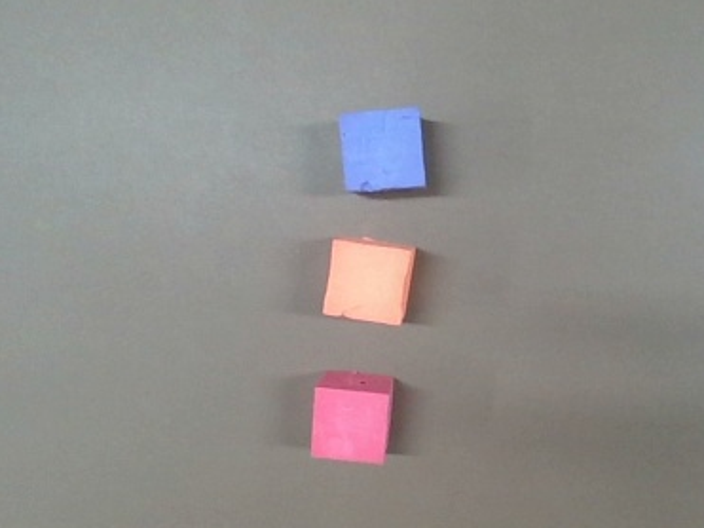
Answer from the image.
Find the purple-blue cube and give the pixel. Answer 'missing' if you can't see it.
Answer:
(384, 149)
Find the distance between the orange block and the camera. I need it in inches. Answer 'missing' if you can't see it.
Answer:
Approx. 22.7 in
how far the pinkish-red cube at (352, 418) from the spot at pixel (40, 133)
I need it in inches. Answer 'missing' if you can't see it.
Answer:
Approx. 14.1 in
